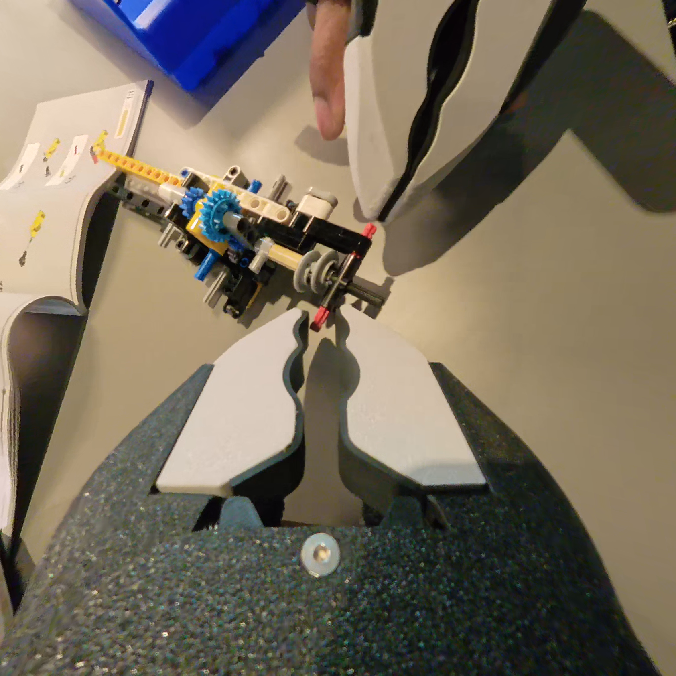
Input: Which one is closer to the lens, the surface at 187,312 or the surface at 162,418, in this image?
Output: The surface at 162,418 is closest.
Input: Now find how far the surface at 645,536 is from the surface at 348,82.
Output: About 19.2 centimetres.
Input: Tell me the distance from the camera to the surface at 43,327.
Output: The surface at 43,327 sits about 21.8 centimetres away.
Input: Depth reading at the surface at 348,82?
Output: 11.0 centimetres or so.
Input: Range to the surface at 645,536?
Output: About 12.2 centimetres from the camera.
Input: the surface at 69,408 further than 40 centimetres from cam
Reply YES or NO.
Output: NO
